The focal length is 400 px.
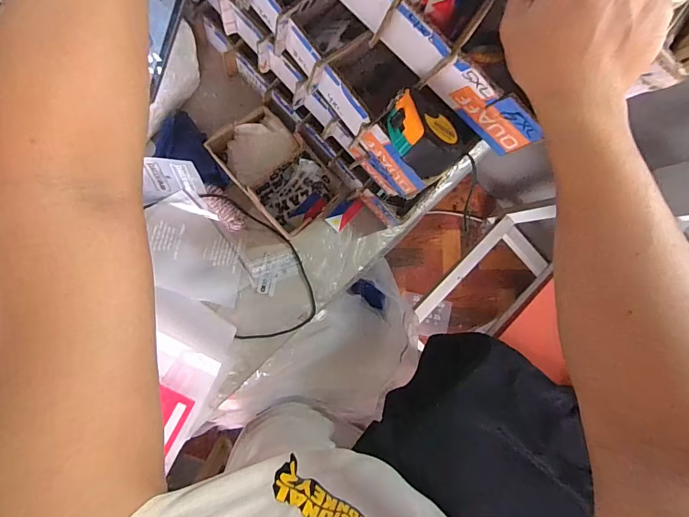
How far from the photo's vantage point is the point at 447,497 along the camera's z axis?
51.0 centimetres

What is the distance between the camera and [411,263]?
4.878 ft

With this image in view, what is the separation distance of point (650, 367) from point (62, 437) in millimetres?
293

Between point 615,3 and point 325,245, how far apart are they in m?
0.46

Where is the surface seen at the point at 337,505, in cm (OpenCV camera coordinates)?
(-0.5, 18.3, 29.5)

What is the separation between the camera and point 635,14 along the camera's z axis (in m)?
0.26

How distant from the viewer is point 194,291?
58.6cm

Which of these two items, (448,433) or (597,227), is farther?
(448,433)

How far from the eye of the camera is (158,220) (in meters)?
0.59

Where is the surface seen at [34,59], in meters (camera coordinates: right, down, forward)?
(-0.159, -0.102, 0.204)

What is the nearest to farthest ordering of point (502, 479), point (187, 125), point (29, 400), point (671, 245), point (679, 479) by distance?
1. point (29, 400)
2. point (679, 479)
3. point (671, 245)
4. point (502, 479)
5. point (187, 125)

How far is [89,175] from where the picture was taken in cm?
22.5

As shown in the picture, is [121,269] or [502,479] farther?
[502,479]

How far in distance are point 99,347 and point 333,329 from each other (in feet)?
2.53

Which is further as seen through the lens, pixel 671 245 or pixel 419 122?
pixel 419 122

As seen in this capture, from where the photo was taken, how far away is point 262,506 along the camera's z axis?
24.8cm

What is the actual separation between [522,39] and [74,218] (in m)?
0.31

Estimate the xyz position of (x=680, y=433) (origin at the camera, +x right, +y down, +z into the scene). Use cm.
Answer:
(17.4, 9.1, 20.7)

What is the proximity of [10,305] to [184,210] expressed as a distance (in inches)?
16.79

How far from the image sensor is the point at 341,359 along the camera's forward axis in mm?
952

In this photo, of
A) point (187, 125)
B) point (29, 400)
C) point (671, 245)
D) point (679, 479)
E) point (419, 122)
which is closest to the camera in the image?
point (29, 400)

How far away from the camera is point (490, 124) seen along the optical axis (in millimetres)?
397

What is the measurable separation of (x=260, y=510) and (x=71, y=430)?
4.93 inches
